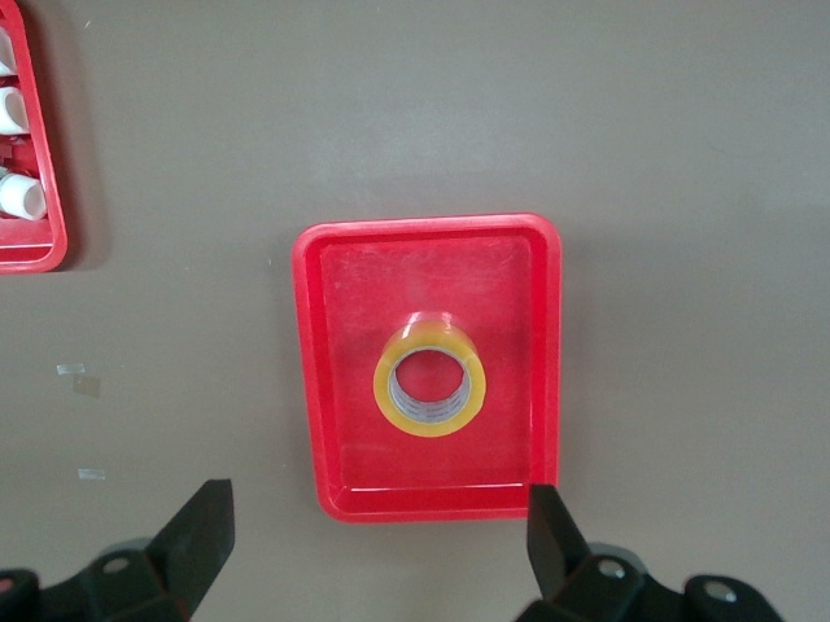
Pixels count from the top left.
Input: 0.2 m wide hole, the tray pass or not
Output: No
Input: What's the spatial distance between the tray at x=350, y=298 and the tape at x=384, y=390?
Output: 0.105 m
